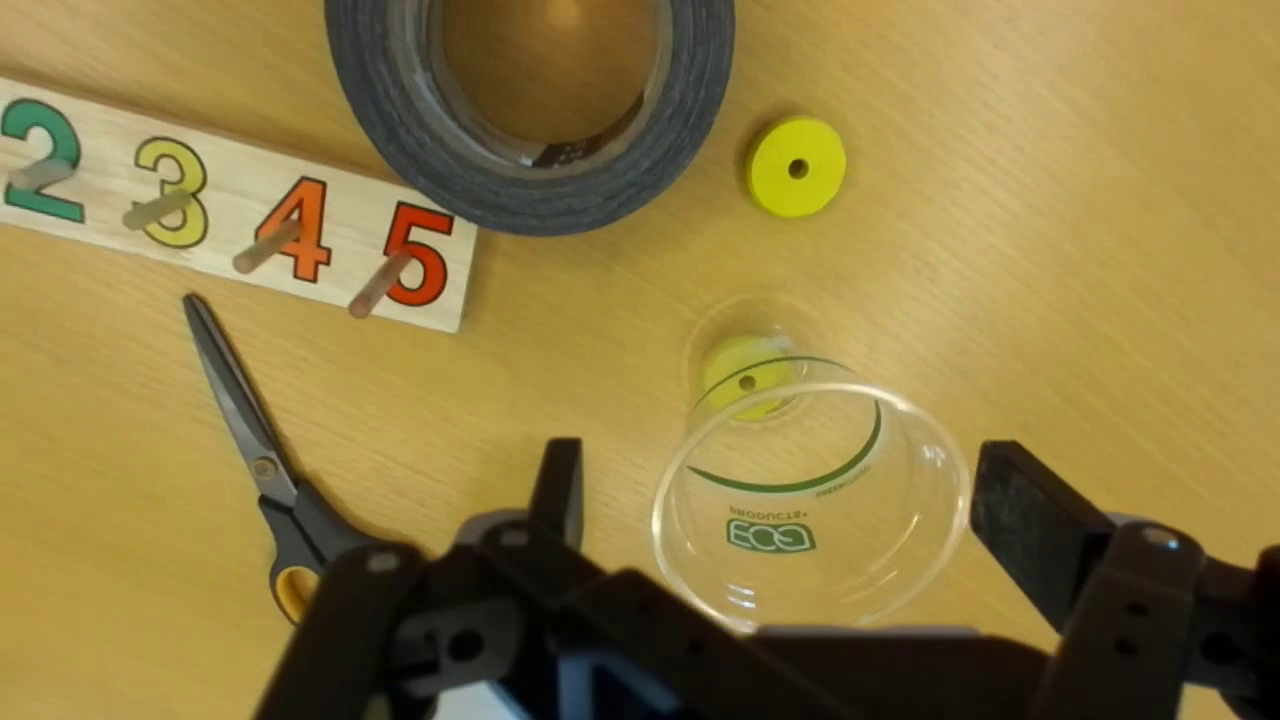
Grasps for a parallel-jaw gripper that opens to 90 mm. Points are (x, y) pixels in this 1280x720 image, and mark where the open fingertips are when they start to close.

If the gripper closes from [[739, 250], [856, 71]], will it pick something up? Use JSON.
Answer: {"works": true}

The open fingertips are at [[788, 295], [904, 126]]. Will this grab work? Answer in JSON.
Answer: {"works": false, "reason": "misses"}

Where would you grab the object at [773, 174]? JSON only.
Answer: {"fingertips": [[736, 221], [850, 102]]}

